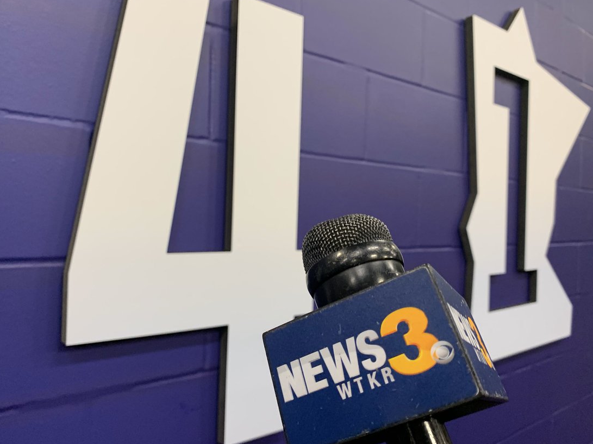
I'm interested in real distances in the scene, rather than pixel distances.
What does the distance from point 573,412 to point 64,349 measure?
5.18 ft

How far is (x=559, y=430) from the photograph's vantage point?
153 cm

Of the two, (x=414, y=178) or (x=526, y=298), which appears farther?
(x=526, y=298)

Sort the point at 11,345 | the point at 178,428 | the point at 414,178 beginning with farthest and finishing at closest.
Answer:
the point at 414,178 > the point at 178,428 > the point at 11,345

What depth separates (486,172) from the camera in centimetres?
122

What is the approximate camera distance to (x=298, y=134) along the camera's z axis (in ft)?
2.80

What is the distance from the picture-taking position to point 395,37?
105cm

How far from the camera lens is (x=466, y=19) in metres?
1.19

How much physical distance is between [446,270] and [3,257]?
0.89 metres

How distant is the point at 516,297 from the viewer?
138 cm

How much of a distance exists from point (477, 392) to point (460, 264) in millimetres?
897

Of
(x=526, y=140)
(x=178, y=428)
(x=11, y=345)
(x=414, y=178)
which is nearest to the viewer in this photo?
(x=11, y=345)

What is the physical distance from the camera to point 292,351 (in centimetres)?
41

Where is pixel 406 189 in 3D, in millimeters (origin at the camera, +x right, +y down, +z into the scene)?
(239, -70, 1073)

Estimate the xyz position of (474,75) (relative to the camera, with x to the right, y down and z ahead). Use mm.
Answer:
(423, -348, 1178)

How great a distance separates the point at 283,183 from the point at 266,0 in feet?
1.02

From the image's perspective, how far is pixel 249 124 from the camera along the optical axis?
789mm

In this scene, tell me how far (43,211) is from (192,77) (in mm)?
282

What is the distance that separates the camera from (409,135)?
1078 mm

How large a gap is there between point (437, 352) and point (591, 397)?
167 cm

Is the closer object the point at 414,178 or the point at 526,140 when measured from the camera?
the point at 414,178

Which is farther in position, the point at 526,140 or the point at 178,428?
the point at 526,140

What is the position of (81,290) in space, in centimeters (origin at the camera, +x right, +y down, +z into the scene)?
(-28, 9, 64)
